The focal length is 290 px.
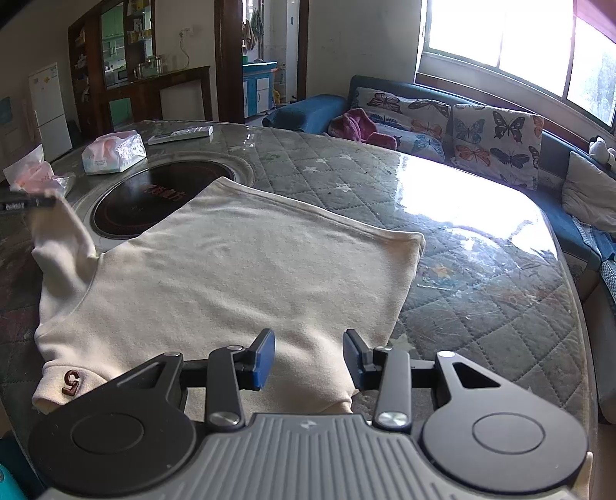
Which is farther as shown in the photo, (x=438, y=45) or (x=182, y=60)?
(x=182, y=60)

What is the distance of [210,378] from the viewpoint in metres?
0.07

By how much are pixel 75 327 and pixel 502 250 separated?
479 millimetres

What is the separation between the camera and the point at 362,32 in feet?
4.70

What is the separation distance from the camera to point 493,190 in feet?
1.45

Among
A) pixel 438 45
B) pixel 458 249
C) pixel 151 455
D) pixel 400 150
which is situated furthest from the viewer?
pixel 438 45

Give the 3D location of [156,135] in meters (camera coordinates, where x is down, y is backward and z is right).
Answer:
(-0.325, -0.584, -0.377)

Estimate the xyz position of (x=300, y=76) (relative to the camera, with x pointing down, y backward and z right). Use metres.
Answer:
(-1.426, -1.809, -0.061)

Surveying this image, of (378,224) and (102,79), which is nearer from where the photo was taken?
(378,224)

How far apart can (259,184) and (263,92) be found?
3.34 metres

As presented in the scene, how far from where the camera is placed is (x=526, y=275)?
276 mm

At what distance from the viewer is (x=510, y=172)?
4.383ft

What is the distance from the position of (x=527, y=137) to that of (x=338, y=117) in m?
1.18

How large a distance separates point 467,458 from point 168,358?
3.46 inches

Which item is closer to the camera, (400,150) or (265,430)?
(265,430)

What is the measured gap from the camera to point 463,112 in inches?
53.08

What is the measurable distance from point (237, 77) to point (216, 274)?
2651 mm

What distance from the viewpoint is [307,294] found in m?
0.24

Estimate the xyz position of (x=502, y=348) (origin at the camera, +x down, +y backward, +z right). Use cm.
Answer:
(7.3, -20.4, 17.2)

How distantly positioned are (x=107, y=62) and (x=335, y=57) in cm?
385.0

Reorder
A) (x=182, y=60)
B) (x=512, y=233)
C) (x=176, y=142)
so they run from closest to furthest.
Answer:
1. (x=512, y=233)
2. (x=176, y=142)
3. (x=182, y=60)

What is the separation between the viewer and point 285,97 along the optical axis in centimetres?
380.3

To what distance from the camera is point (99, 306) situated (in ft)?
0.69
